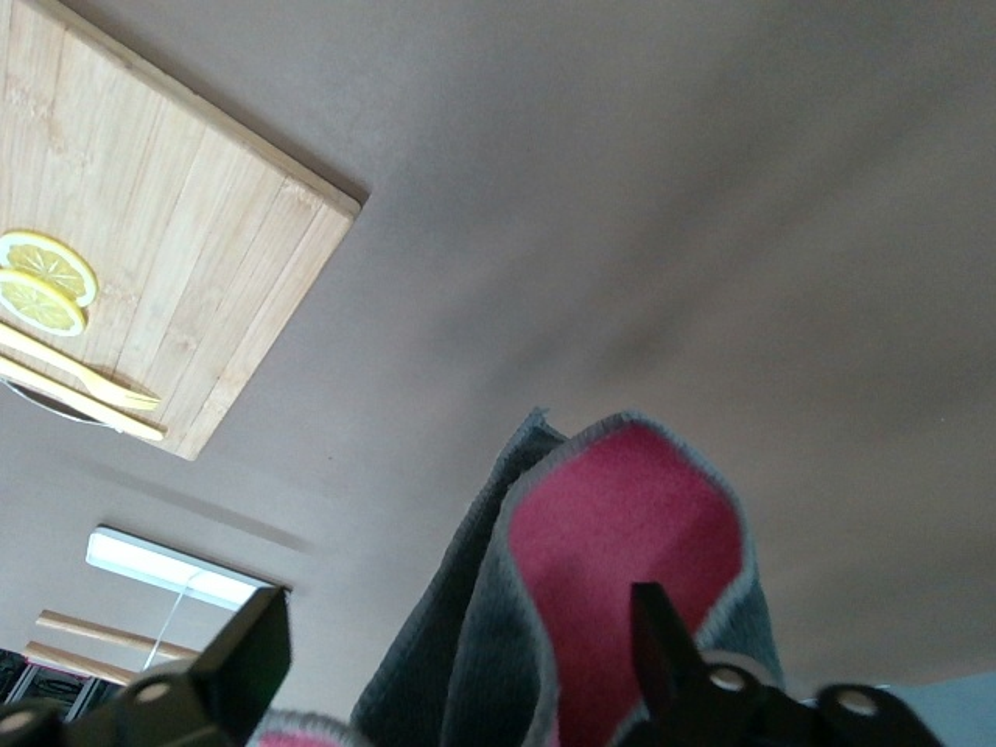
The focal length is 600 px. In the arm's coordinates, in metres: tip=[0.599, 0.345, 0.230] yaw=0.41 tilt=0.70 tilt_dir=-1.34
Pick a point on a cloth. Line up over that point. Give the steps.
Cloth: pixel (509, 654)
Going straight down, the gripper lands at: (539, 182)
Offset right in the image ≈ 0.013 m (measured in the arm's xy plane; from this camera angle, the point appears left of the landing spot)
Offset up in the image ≈ -0.031 m
Image right, in the arm's axes = (cos(yaw), sin(yaw)) = (cos(0.41), sin(0.41)) = (0.917, 0.399)
Image up, in the arm's axes = (-sin(yaw), cos(yaw)) = (-0.399, 0.917)
Move = offset right * image right + offset up * image up = 0.013 * (0.917, 0.399) + (-0.031) * (-0.399, 0.917) = (0.024, -0.023) m
Goal = tip + move = (0.599, 0.345) + (0.024, -0.023) = (0.623, 0.322) m
Distance to move = sqrt(0.024^2 + (-0.023)^2) = 0.033 m
Lined up before the move (within 0.02 m)? 0.033 >= 0.02, so no
